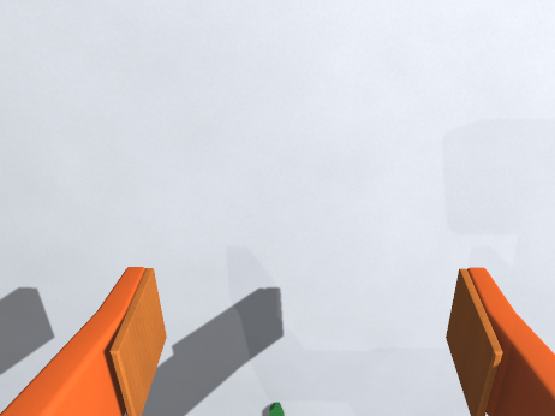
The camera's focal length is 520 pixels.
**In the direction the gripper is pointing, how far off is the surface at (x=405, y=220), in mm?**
48 mm

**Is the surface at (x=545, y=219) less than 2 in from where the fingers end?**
no

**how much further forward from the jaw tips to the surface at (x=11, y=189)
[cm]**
5.0 cm

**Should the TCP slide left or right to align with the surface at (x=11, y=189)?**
left

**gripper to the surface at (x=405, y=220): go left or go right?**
right

